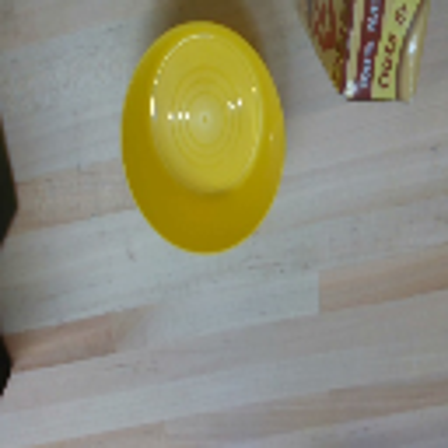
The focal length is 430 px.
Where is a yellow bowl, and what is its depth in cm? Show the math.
Position in the image: (204, 124)
Opposite edges: (124, 136), (281, 136)
Apparent span = 281 - 124 = 157 px
Actual span: about 11.6 cm
Distance = focal length * actual span / apparent span = 430 * 11.6 / 157 = 31.8 cm
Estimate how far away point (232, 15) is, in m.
0.313
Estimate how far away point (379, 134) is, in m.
0.342
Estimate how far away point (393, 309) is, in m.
0.399
